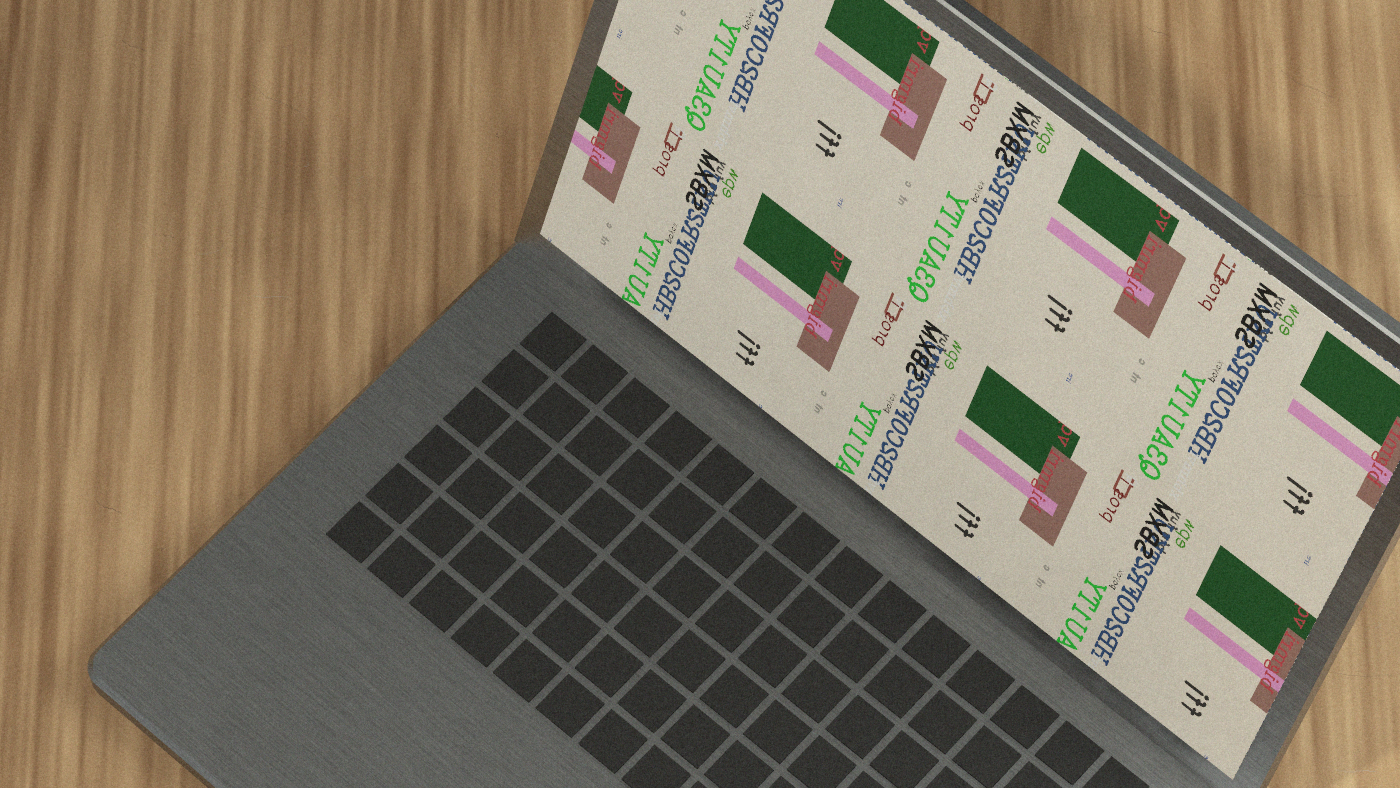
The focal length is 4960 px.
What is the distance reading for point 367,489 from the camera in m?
1.658

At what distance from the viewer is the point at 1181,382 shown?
5.037 feet

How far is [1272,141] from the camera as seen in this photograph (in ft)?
5.657

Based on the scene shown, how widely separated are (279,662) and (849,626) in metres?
0.188

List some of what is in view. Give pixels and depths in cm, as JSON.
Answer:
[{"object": "laptop", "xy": [812, 454], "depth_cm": 165.3}]

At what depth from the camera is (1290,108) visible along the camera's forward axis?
173.0 centimetres

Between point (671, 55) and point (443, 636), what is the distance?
0.674ft

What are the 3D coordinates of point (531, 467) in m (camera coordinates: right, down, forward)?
(-0.056, 0.025, 1.659)

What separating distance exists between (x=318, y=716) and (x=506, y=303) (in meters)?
0.163

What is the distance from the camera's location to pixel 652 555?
1.643 meters

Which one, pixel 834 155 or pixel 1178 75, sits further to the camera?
pixel 1178 75

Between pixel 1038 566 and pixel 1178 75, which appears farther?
pixel 1178 75

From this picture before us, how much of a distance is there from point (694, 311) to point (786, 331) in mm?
39

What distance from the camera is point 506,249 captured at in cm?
170.0

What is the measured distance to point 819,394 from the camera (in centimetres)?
163.8

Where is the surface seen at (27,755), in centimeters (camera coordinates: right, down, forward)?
(-22.1, 11.9, 163.0)

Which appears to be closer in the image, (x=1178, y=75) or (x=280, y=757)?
(x=280, y=757)

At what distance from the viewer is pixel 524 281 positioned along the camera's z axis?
5.551 feet
